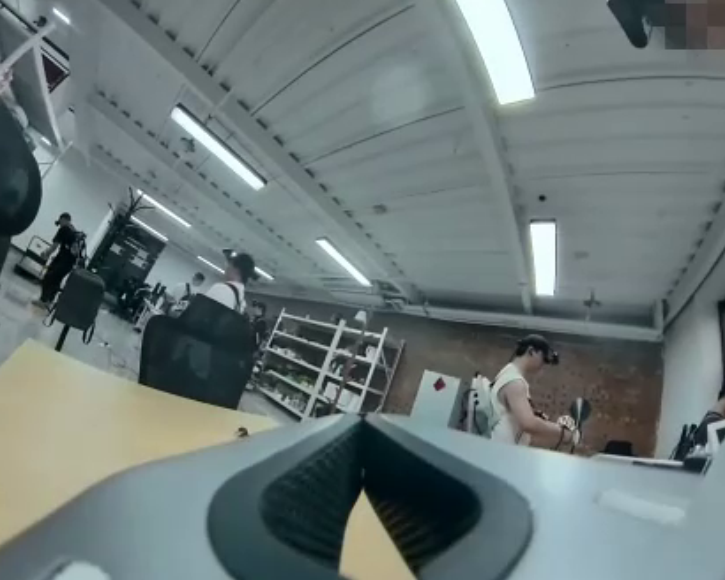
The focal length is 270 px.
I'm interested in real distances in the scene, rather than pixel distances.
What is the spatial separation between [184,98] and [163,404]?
256.1 centimetres

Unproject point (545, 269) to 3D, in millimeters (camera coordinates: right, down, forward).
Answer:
(1421, -162, 1835)

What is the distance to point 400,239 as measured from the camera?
2.796 m

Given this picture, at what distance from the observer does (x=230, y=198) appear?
325.1cm

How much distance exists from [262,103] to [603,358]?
406.2cm

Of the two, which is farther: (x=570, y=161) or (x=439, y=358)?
(x=439, y=358)

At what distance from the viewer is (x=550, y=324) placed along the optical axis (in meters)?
2.552

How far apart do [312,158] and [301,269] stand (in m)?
2.315

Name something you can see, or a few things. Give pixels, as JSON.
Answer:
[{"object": "tabletop", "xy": [13, 439]}]

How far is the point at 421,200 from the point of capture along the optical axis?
84.40 inches

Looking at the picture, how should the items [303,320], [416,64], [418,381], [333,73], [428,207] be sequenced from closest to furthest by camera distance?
1. [416,64]
2. [333,73]
3. [428,207]
4. [418,381]
5. [303,320]

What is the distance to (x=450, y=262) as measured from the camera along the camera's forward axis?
2845 mm

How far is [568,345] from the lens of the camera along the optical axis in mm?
2578

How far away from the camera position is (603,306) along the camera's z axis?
2312 mm

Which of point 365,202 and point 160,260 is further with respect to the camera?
point 160,260

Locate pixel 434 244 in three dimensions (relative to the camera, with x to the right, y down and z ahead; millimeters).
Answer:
(732, -464, 2659)

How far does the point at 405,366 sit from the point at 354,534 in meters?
3.455

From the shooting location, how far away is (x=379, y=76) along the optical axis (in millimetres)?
1296
